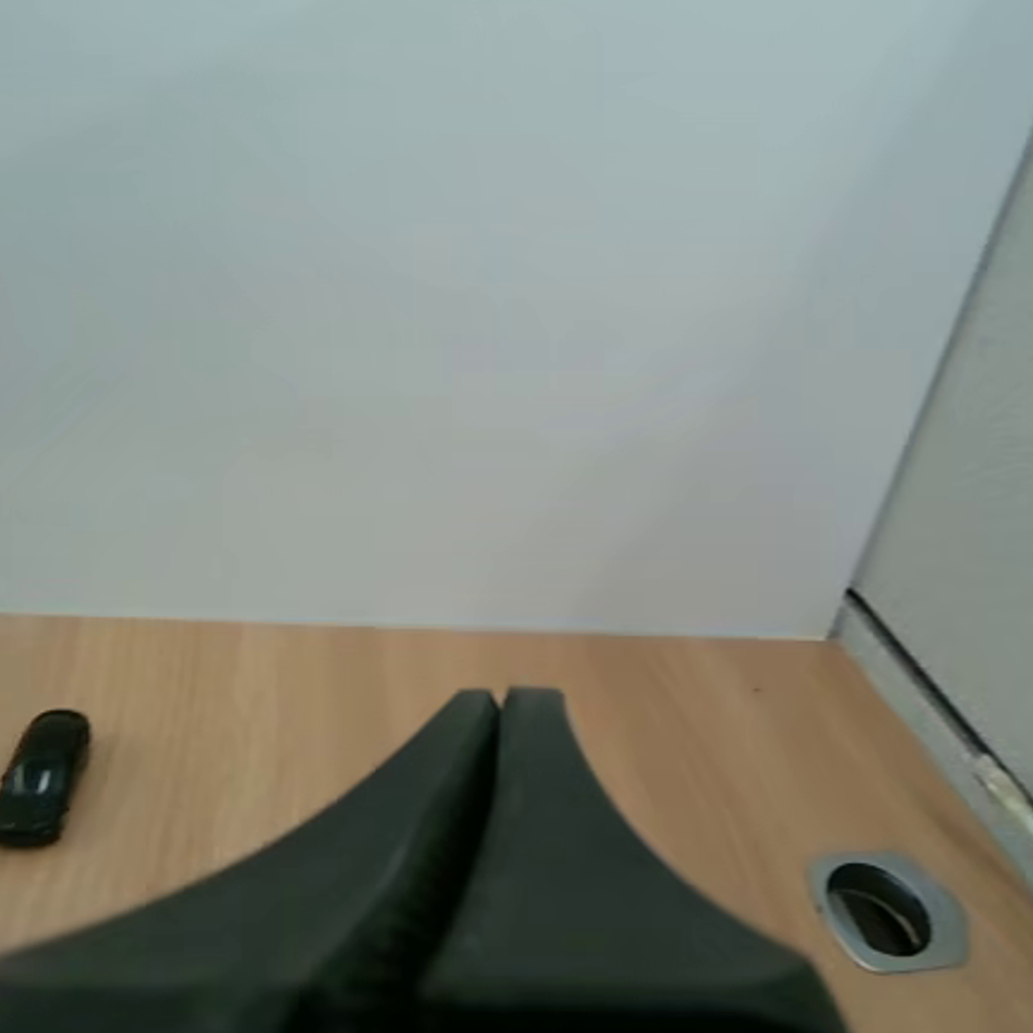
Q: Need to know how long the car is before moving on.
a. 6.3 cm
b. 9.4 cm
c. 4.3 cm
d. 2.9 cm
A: a. 6.3 cm
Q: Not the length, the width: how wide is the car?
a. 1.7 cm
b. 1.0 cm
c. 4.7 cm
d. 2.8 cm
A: d. 2.8 cm
